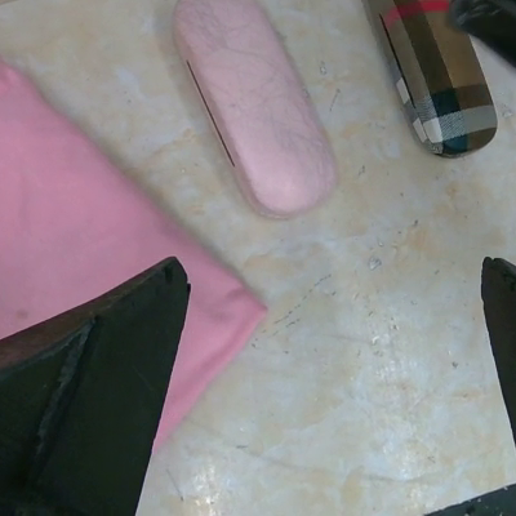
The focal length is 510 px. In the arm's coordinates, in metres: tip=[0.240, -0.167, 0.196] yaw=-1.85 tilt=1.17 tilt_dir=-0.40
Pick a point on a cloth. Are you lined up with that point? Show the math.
Cloth: pixel (31, 226)
Going straight down, the gripper lands at: (263, 314)
Offset right in the picture ≈ -0.129 m
Offset up in the picture ≈ 0.043 m
Picture right, in the arm's axes = (cos(yaw), sin(yaw)) = (cos(-1.85), sin(-1.85)) = (-0.276, -0.961)
Picture up, in the arm's axes = (-sin(yaw), cos(yaw)) = (0.961, -0.276)
Move = offset right × picture right + offset up × picture up = -0.129 × (-0.276, -0.961) + 0.043 × (0.961, -0.276) = (0.077, 0.112) m
New position = tip + move = (0.240, -0.167) + (0.077, 0.112) = (0.317, -0.055) m
Distance to move = √(0.077² + 0.112²) = 0.136 m
Lined up (within 0.02 m)? 0.136 ≥ 0.02, so no
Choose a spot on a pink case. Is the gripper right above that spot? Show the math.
Pink case: pixel (228, 44)
Going straight down, the gripper lands at: (263, 314)
Offset right in the picture ≈ -0.031 m
Offset up in the picture ≈ 0.161 m
Picture right, in the arm's axes = (cos(yaw), sin(yaw)) = (cos(-1.85), sin(-1.85)) = (-0.276, -0.961)
Picture up, in the arm's axes = (-sin(yaw), cos(yaw)) = (0.961, -0.276)
Move = offset right × picture right + offset up × picture up = -0.031 × (-0.276, -0.961) + 0.161 × (0.961, -0.276) = (0.163, -0.015) m
New position = tip + move = (0.240, -0.167) + (0.163, -0.015) = (0.403, -0.182) m
Distance to move = √(0.163² + (-0.015)²) = 0.164 m
Lined up (within 0.02 m)? 0.164 ≥ 0.02, so no
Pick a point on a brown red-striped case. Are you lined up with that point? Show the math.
Brown red-striped case: pixel (432, 58)
Going straight down, the gripper lands at: (263, 314)
Offset right in the picture ≈ 0.107 m
Offset up in the picture ≈ 0.175 m
Picture right, in the arm's axes = (cos(yaw), sin(yaw)) = (cos(-1.85), sin(-1.85)) = (-0.276, -0.961)
Picture up, in the arm's axes = (-sin(yaw), cos(yaw)) = (0.961, -0.276)
Move = offset right × picture right + offset up × picture up = 0.107 × (-0.276, -0.961) + 0.175 × (0.961, -0.276) = (0.139, -0.151) m
New position = tip + move = (0.240, -0.167) + (0.139, -0.151) = (0.379, -0.318) m
Distance to move = √(0.139² + (-0.151)²) = 0.205 m
Lined up (within 0.02 m)? 0.205 ≥ 0.02, so no
